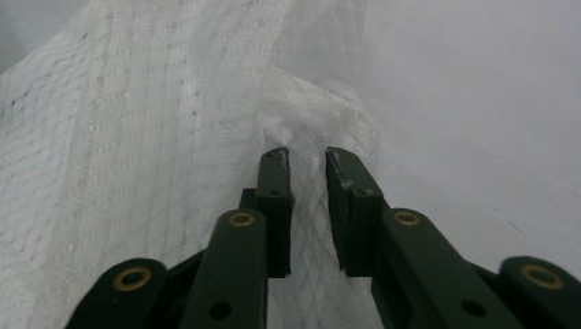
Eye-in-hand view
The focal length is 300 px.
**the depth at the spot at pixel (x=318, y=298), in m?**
0.088 m.

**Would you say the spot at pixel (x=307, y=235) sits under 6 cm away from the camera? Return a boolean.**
False

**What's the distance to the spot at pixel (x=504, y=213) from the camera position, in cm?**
10.4 cm.

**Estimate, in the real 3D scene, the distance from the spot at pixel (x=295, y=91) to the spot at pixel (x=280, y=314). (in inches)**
3.1 in.

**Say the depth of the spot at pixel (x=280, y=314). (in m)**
0.089 m.

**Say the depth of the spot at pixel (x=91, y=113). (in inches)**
5.2 in.

